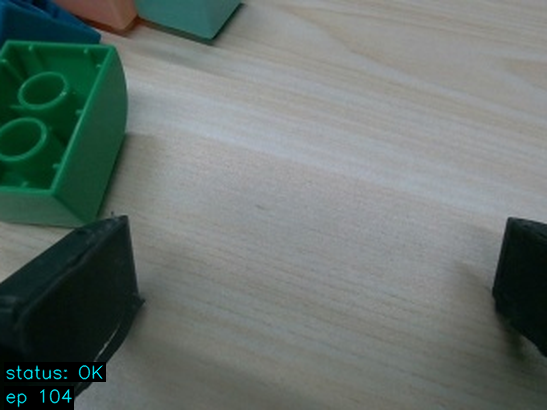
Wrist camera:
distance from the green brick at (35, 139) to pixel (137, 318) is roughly 5.5 cm
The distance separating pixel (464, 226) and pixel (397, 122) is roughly 4.0 cm.
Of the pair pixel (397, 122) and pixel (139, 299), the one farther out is pixel (397, 122).
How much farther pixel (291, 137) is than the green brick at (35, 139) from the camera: 2.0 cm.
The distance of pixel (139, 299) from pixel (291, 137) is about 6.6 cm.
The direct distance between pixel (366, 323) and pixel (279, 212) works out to 3.8 cm.
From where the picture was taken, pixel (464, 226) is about 10.5 cm away.
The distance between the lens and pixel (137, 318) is 9.5 cm.
